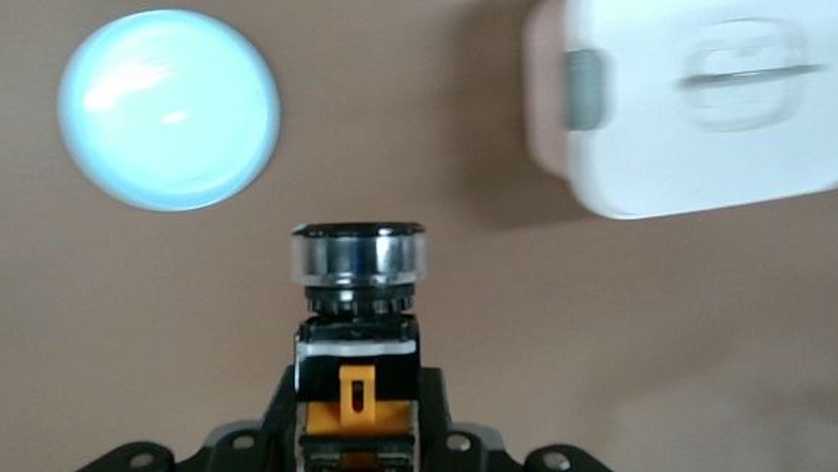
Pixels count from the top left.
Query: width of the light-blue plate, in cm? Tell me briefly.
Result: Approximately 20.2 centimeters.
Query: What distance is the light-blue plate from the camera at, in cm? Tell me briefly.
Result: Somewhere near 53.6 centimeters.
